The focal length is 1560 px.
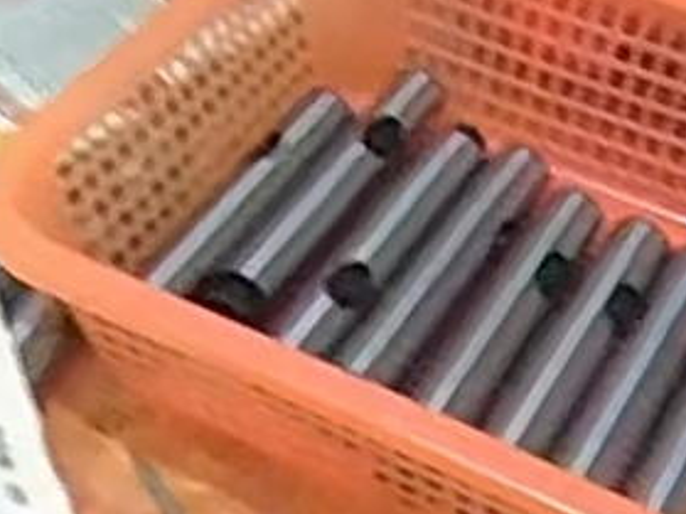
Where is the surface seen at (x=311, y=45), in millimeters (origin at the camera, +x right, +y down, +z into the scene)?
(-13, -89, 660)

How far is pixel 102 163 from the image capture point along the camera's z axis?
0.569m

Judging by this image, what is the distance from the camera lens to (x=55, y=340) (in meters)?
0.563

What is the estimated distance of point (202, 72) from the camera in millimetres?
612

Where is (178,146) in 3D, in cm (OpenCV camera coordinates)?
(-6.3, -4.3, 60.6)

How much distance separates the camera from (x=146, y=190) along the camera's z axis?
59.0cm

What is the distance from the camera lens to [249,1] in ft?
2.068

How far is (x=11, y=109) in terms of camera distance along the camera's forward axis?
61.8cm

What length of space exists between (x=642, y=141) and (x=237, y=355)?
0.753 ft

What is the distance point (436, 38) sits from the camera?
653 millimetres

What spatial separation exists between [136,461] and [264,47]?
18.6cm

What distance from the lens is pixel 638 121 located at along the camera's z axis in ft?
2.048

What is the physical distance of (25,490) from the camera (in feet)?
1.722

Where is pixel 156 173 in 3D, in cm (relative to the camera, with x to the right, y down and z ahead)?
(-7.1, -3.2, 59.6)

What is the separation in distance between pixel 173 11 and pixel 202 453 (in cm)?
17.4
